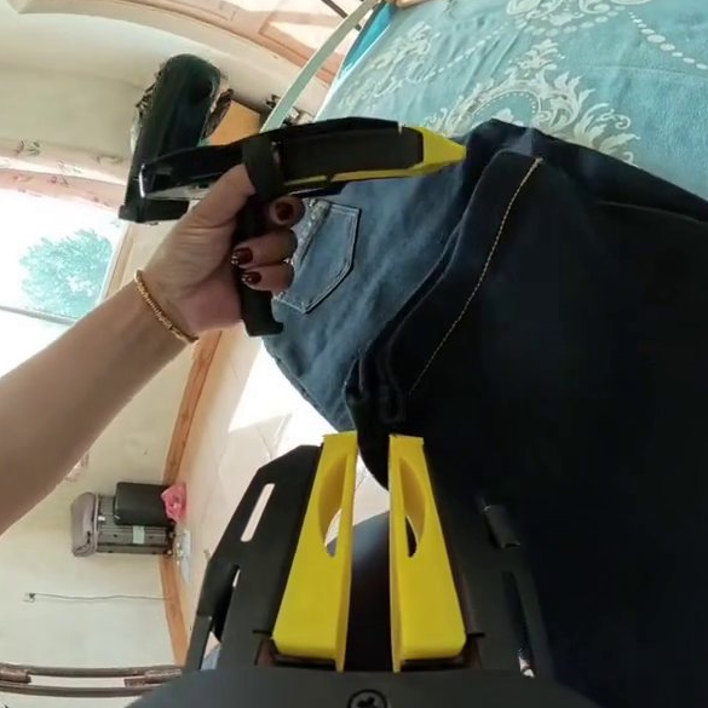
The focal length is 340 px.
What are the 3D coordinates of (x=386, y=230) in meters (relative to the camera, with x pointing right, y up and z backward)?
(0.037, 0.149, -0.405)

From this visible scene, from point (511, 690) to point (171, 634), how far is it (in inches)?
171.97

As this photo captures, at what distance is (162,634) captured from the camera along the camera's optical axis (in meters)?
2.515

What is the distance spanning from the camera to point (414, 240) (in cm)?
35.9

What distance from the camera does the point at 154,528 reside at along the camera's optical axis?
3267mm

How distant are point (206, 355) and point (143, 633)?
10.304 ft

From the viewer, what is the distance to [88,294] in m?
2.776

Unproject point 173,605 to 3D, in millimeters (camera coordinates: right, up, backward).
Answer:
(-2146, -2681, -2830)

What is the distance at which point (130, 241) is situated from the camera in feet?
8.986

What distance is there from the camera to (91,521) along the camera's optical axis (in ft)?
9.614

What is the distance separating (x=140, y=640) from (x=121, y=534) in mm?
1256

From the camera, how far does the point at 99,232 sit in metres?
2.600

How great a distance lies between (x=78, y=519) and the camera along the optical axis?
290.2 centimetres

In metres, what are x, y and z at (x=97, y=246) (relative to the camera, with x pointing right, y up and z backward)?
(-2.317, 1.132, -2.643)

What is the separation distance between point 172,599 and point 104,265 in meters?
3.614

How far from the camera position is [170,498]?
3278mm
